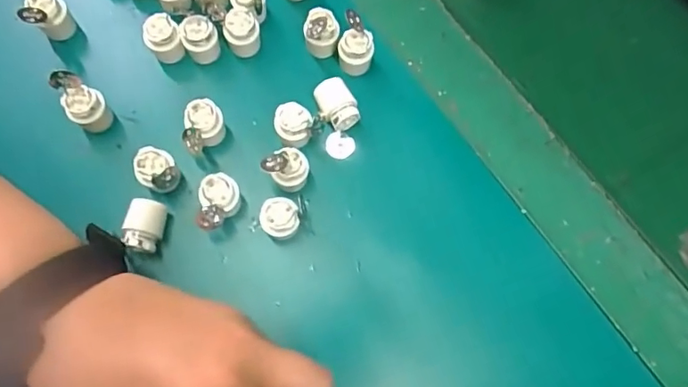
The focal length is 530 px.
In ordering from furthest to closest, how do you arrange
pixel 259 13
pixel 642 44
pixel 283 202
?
1. pixel 642 44
2. pixel 259 13
3. pixel 283 202

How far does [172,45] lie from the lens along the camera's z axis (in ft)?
1.033

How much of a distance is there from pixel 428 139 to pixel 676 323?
0.175m

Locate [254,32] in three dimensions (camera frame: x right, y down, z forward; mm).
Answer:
(-54, -97, 318)

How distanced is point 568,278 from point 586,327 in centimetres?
2.9

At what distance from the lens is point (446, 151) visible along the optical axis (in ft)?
1.058

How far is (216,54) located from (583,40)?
0.806ft

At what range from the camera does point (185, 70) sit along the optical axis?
33.4cm

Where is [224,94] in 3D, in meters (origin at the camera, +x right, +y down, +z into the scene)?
(-0.075, -0.062, 0.333)

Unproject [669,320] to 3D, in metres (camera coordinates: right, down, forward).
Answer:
(0.184, 0.072, 0.300)

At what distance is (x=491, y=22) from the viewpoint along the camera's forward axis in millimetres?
379

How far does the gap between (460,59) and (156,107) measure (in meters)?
0.194

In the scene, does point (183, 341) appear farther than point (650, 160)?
No

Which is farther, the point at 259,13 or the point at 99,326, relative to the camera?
the point at 259,13

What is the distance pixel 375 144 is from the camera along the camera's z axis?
1.063 ft

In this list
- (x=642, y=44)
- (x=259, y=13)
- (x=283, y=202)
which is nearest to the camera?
(x=283, y=202)

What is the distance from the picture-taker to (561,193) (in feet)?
1.047

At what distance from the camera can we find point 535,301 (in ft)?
1.000

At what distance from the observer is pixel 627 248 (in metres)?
0.312

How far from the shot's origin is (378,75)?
335 mm

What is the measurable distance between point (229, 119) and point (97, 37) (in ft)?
0.339

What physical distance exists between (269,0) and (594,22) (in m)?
0.221

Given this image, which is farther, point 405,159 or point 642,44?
point 642,44
